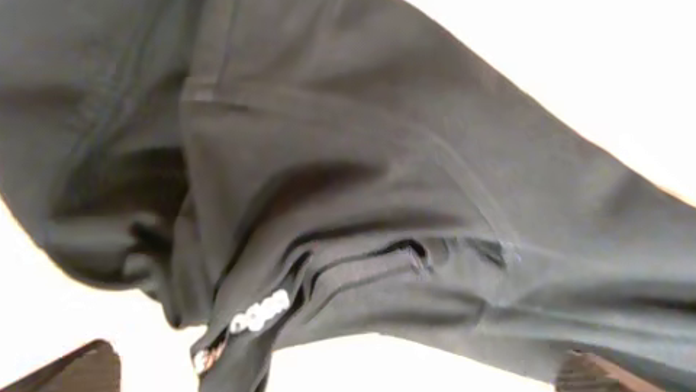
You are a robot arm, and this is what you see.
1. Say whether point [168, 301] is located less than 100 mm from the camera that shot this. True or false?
false
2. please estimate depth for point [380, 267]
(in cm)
22.2 cm
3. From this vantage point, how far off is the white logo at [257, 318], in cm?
20.4 cm
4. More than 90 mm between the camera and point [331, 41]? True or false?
true
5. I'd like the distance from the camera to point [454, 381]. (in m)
0.300 m
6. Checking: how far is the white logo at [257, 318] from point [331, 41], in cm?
12.2 cm
